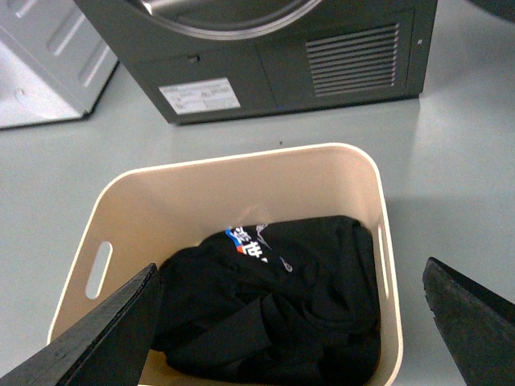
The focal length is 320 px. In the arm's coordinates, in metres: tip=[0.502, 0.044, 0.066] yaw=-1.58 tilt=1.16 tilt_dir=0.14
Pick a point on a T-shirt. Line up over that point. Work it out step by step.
T-shirt: at (282, 298)
Spot straight below the gripper: (359, 384)
Error right in the picture ≈ -0.084 m
Error up in the picture ≈ 0.099 m
Picture right, in the arm's axes = (cos(yaw), sin(yaw)) = (cos(-1.58), sin(-1.58)) = (-0.009, -1.000)
Picture up, in the arm's axes = (-sin(yaw), cos(yaw)) = (1.000, -0.009)
Move = error right × picture right + error up × picture up = -0.084 × (-0.009, -1.000) + 0.099 × (1.000, -0.009) = (0.100, 0.083) m
Target = tip + move = (0.502, 0.044) + (0.100, 0.083) = (0.602, 0.127) m
Distance to move = √(0.100² + 0.083²) = 0.130 m
Lined up to begin with (within 0.02 m)? 0.130 ≥ 0.02, so no
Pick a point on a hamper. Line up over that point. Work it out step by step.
Hamper: at (290, 269)
Spot straight below the gripper: (359, 384)
Error right in the picture ≈ -0.073 m
Error up in the picture ≈ 0.144 m
Picture right, in the arm's axes = (cos(yaw), sin(yaw)) = (cos(-1.58), sin(-1.58)) = (-0.009, -1.000)
Picture up, in the arm's axes = (-sin(yaw), cos(yaw)) = (1.000, -0.009)
Move = error right × picture right + error up × picture up = -0.073 × (-0.009, -1.000) + 0.144 × (1.000, -0.009) = (0.145, 0.072) m
Target = tip + move = (0.502, 0.044) + (0.145, 0.072) = (0.647, 0.116) m
Distance to move = √(0.145² + 0.072²) = 0.162 m
Lined up to begin with (within 0.02 m)? 0.162 ≥ 0.02, so no
